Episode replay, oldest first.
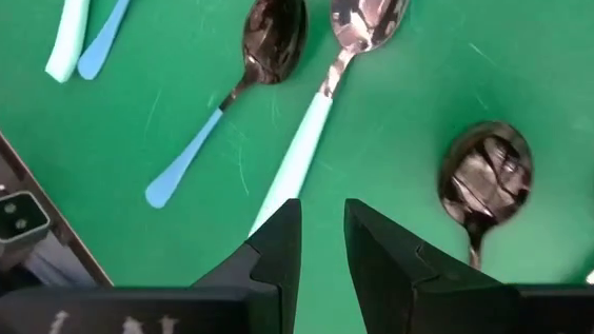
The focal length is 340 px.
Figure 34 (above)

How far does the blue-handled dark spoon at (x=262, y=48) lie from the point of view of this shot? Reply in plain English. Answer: The distance between the lens and the blue-handled dark spoon at (x=262, y=48) is 0.191 metres.
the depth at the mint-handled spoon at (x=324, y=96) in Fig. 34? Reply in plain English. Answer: In camera coordinates, the mint-handled spoon at (x=324, y=96) in Fig. 34 has a depth of 0.191 metres.
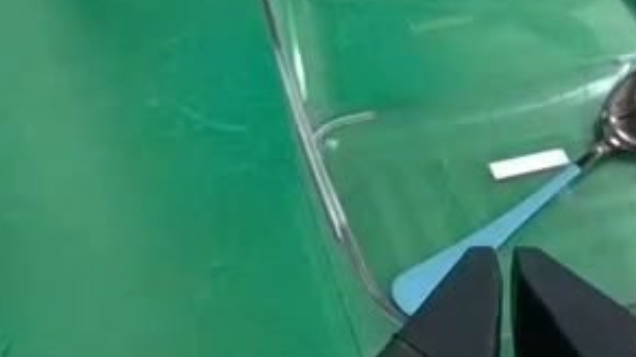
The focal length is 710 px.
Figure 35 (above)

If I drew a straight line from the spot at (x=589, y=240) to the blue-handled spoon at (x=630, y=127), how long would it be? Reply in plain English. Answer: The spot at (x=589, y=240) and the blue-handled spoon at (x=630, y=127) are 0.061 metres apart.
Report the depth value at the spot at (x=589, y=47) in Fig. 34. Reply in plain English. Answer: The camera sees the spot at (x=589, y=47) in Fig. 34 at a depth of 0.147 metres.
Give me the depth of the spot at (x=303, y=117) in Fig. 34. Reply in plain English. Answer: Along the camera's viewing axis, the spot at (x=303, y=117) in Fig. 34 is 0.210 metres out.
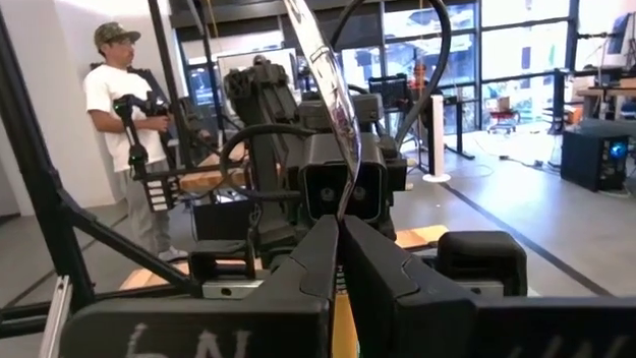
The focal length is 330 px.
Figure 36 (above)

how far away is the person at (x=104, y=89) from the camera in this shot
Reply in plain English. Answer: From the viewpoint of this photo, the person at (x=104, y=89) is 1.708 metres away.
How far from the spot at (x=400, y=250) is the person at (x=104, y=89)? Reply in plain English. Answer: The actual distance between the person at (x=104, y=89) and the spot at (x=400, y=250) is close to 2.051 metres.
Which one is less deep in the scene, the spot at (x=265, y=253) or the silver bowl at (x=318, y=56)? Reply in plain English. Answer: Of the spot at (x=265, y=253) and the silver bowl at (x=318, y=56), the one in front from the camera's view is the silver bowl at (x=318, y=56).
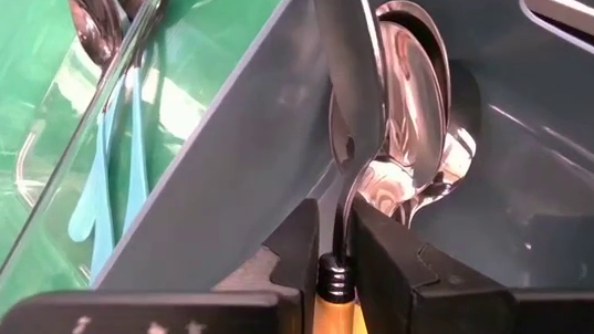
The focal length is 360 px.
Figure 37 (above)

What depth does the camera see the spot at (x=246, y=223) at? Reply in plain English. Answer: The spot at (x=246, y=223) appears at a camera distance of 0.170 metres.
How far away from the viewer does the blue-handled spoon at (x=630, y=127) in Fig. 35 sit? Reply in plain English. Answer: The picture puts the blue-handled spoon at (x=630, y=127) in Fig. 35 at a depth of 0.326 metres.
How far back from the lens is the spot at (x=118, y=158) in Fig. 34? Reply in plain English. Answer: The depth of the spot at (x=118, y=158) in Fig. 34 is 0.286 metres.
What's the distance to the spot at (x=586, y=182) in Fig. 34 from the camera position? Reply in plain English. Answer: The spot at (x=586, y=182) in Fig. 34 appears at a camera distance of 0.162 metres.
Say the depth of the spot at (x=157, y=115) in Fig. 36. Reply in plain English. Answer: The camera's distance to the spot at (x=157, y=115) in Fig. 36 comes out to 1.923 metres.
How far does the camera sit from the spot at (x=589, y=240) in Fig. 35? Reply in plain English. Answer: Looking through the camera, the spot at (x=589, y=240) in Fig. 35 is about 0.315 metres away.
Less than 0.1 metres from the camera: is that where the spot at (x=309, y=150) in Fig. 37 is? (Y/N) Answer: N
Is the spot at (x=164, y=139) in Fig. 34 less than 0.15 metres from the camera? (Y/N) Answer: N
